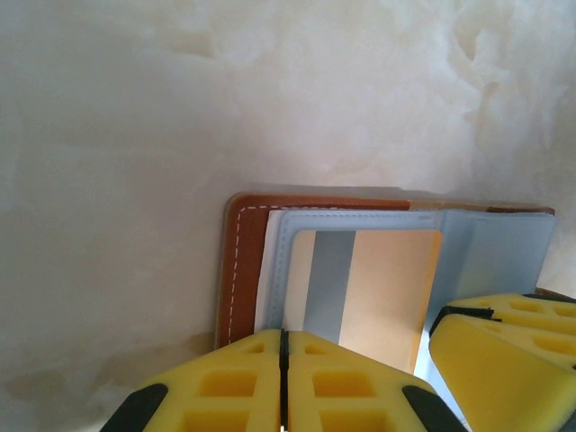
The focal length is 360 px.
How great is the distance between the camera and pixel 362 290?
0.104m

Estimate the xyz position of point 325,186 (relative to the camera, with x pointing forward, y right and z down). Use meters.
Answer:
(0.095, 0.012, -0.009)

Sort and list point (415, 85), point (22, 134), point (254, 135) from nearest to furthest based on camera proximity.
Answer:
point (22, 134), point (254, 135), point (415, 85)

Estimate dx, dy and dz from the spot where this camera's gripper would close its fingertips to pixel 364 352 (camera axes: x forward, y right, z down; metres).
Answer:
(0.018, 0.025, 0.008)

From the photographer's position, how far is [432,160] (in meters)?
0.114

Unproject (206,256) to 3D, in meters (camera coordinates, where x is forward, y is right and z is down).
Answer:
(0.083, -0.018, 0.009)

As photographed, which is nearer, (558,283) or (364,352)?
(364,352)

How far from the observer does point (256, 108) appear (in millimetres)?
79

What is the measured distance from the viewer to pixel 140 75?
0.066m

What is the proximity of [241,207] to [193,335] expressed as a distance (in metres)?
0.034

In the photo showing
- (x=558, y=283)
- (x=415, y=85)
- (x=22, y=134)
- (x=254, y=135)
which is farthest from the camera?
(x=558, y=283)

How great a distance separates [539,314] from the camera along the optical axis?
11.1cm

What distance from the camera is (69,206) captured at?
0.066 meters

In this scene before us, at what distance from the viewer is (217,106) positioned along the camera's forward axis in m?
0.075

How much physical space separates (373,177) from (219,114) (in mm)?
50

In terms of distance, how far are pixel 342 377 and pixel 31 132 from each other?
0.241 feet

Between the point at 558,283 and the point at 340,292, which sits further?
the point at 558,283

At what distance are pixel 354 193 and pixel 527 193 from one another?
3.95 inches

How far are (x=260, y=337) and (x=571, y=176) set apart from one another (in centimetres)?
17.5

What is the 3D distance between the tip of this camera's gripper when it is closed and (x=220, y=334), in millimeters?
18

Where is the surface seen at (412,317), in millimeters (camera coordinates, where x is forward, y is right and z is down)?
(118, 44, 33)

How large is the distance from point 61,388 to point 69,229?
0.036 meters

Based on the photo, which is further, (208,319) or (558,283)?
(558,283)

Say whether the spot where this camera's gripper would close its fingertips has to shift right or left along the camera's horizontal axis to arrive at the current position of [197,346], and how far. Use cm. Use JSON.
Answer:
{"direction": "left", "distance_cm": 2.2}

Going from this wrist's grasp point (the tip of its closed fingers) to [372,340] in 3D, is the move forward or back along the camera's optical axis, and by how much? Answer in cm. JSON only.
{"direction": "forward", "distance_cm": 1.8}

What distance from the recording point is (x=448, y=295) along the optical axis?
12.5 centimetres

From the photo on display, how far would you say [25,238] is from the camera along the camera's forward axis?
0.064 m
